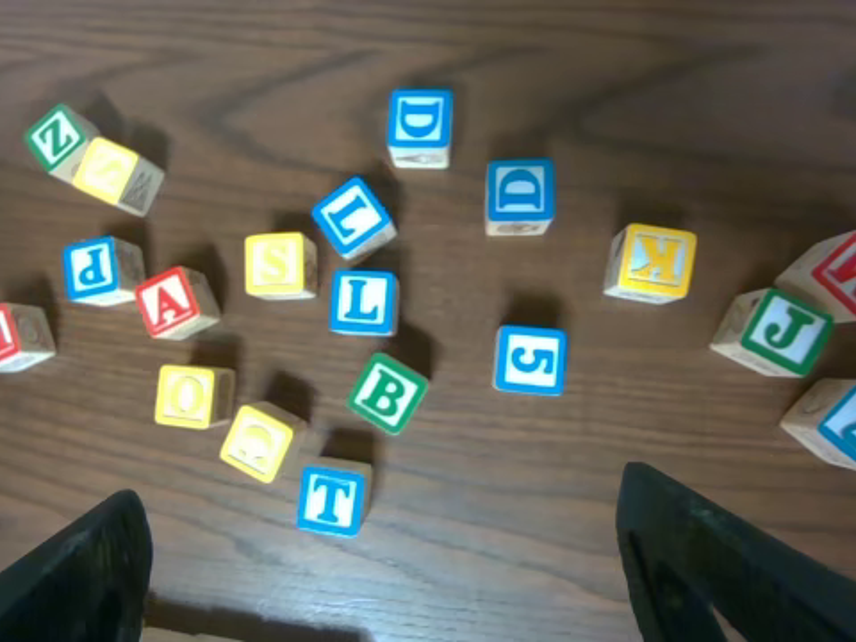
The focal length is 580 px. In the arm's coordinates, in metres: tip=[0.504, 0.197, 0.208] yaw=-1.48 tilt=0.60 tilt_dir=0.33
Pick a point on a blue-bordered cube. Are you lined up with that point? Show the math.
Blue-bordered cube: at (532, 350)
Spot straight below the gripper: (431, 445)
Gap right in the picture: about 0.048 m
Gap up in the picture: about 0.046 m
Picture right, in the arm's axes = (cos(yaw), sin(yaw)) = (cos(-1.48), sin(-1.48)) = (0.091, -0.996)
Picture up, in the arm's axes = (-sin(yaw), cos(yaw)) = (0.996, 0.091)
Move = gap right * picture right + gap up * picture up = 0.048 * (0.091, -0.996) + 0.046 * (0.996, 0.091) = (0.050, -0.044) m
Target = tip + move = (0.504, 0.197) + (0.050, -0.044) = (0.554, 0.153) m
Distance to move = sqrt(0.050^2 + (-0.044)^2) = 0.067 m
Lined up (within 0.02 m)? 0.067 >= 0.02, so no
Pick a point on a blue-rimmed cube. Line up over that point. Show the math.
Blue-rimmed cube: at (419, 116)
Spot straight below the gripper: (431, 445)
Gap right in the picture: about -0.001 m
Gap up in the picture: about 0.161 m
Picture right, in the arm's axes = (cos(yaw), sin(yaw)) = (cos(-1.48), sin(-1.48)) = (0.091, -0.996)
Picture up, in the arm's axes = (-sin(yaw), cos(yaw)) = (0.996, 0.091)
Move = gap right * picture right + gap up * picture up = -0.001 * (0.091, -0.996) + 0.161 * (0.996, 0.091) = (0.160, 0.016) m
Target = tip + move = (0.504, 0.197) + (0.160, 0.016) = (0.664, 0.213) m
Distance to move = sqrt(0.160^2 + 0.016^2) = 0.161 m
Lined up before the move (within 0.02 m)? 0.161 >= 0.02, so no
